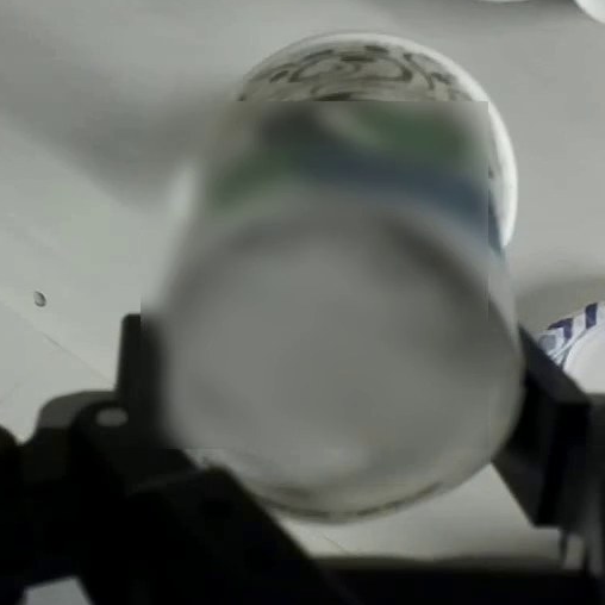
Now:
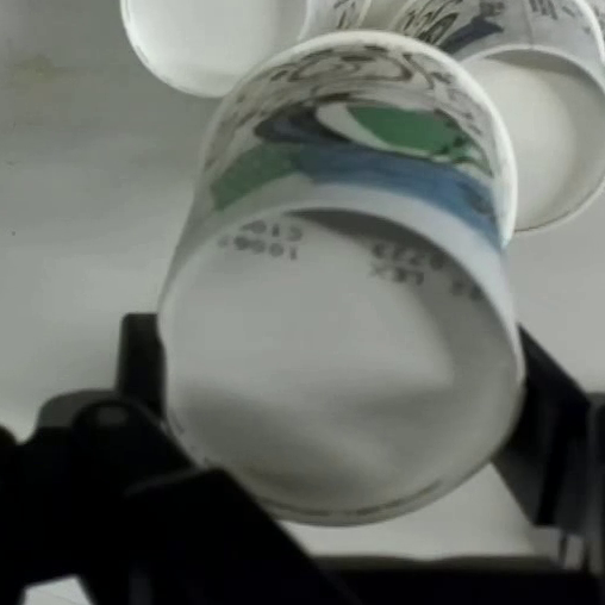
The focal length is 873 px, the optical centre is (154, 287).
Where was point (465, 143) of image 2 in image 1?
moved
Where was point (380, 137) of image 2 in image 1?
moved
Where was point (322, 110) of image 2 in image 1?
moved
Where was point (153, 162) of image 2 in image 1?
out of view
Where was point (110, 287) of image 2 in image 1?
[152, 37]
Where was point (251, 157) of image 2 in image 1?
moved
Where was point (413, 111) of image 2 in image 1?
moved
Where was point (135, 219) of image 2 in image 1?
out of view
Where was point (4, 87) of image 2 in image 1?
out of view
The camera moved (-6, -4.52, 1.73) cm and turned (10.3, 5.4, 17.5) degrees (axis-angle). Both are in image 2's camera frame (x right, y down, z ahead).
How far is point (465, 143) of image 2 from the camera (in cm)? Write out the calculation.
In image 1: it moved, so can't triangulate
Estimated depth ≈ 17.3 cm
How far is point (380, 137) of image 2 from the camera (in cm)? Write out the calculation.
In image 1: it moved, so can't triangulate
Estimated depth ≈ 16.5 cm
